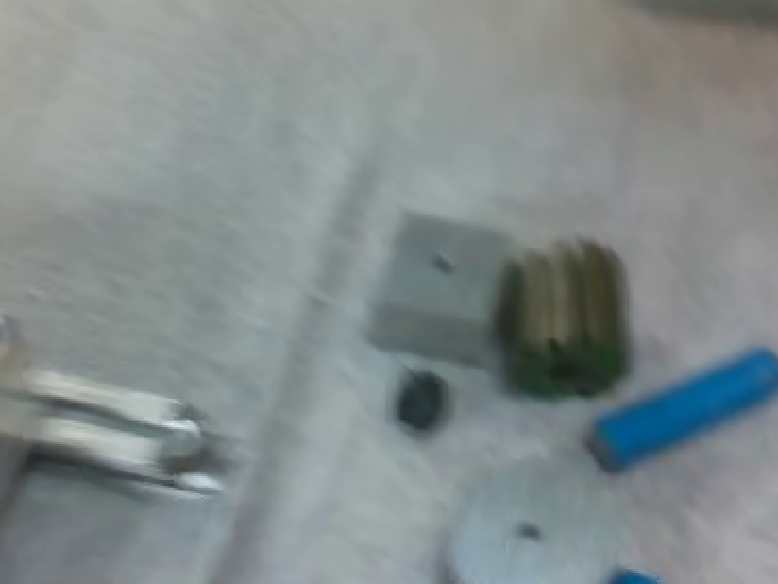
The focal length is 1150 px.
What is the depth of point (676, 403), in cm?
35.2
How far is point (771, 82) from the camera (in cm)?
45.6
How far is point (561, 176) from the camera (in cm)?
43.0
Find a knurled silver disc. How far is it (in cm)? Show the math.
Location: (533, 545)
Edges: (448, 549), (620, 549)
Span in the image = 620 − 448 = 172 px
True span ≈ 4.7 cm
Distance from the camera = focal length × true span / span in the image = 1150 × 4.7 / 172 = 31.4 cm
